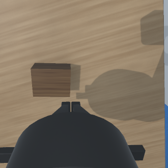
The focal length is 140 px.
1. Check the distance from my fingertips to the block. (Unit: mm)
The straight-line distance between the gripper tips and the block is 44 mm.
